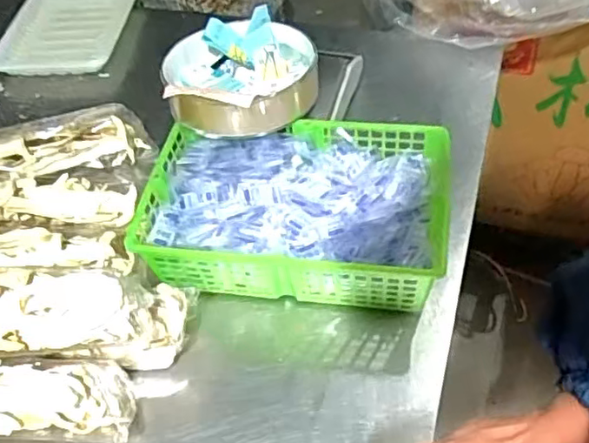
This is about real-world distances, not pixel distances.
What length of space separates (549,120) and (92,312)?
947 mm

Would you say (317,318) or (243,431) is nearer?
(243,431)

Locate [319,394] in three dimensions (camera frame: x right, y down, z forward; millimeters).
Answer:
(26, 180, 634)

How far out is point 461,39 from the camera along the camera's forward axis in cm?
97.5

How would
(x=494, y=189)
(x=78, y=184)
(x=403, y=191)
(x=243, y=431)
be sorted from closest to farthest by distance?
(x=243, y=431) → (x=403, y=191) → (x=78, y=184) → (x=494, y=189)

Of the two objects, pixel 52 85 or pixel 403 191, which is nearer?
pixel 403 191

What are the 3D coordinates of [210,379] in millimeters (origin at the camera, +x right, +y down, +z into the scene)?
(-90, 170, 656)

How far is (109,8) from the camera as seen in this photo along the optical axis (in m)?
1.136

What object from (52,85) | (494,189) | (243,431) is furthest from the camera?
(494,189)

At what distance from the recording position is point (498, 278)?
59.33 inches

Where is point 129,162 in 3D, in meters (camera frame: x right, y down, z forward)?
(-0.238, -0.085, 0.874)

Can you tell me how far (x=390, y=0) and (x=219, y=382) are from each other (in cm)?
80.5

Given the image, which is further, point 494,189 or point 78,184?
point 494,189

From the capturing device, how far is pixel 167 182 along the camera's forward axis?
2.353 feet

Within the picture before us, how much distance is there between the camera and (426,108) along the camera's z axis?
35.51 inches

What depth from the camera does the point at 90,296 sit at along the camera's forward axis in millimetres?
565

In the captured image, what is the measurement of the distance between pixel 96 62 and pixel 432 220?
0.651 metres

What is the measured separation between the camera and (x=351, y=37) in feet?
3.438

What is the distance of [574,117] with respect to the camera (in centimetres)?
113.9

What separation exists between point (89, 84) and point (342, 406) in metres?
0.711

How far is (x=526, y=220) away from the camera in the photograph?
136.5cm

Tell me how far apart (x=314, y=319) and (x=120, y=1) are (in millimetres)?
771

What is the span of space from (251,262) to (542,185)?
860 mm
